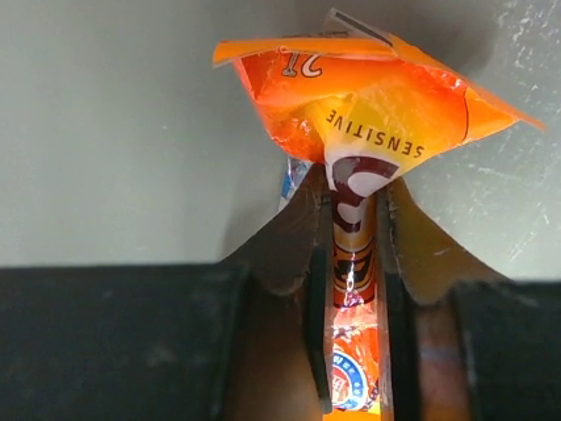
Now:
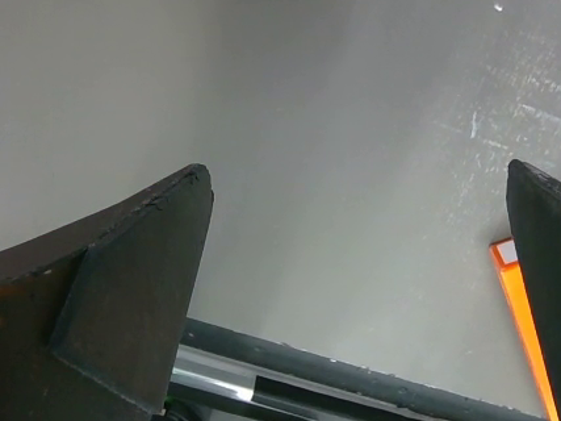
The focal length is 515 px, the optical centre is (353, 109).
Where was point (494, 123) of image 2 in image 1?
out of view
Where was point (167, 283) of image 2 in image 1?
on the gripper
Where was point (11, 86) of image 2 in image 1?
out of view
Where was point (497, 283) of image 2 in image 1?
out of view
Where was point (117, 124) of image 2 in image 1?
out of view
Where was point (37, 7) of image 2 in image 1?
out of view
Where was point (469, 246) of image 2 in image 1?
hidden
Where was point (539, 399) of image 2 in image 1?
out of view
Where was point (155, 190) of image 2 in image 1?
on the gripper
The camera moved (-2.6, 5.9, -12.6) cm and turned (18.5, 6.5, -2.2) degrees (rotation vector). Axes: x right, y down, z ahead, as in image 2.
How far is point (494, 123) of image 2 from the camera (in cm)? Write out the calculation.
Match in image 1: out of view, so can't triangulate
Estimated depth ≈ 26.6 cm
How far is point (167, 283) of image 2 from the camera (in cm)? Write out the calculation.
Match in image 1: it moves with the camera, so can't triangulate
Estimated depth ≈ 11.5 cm
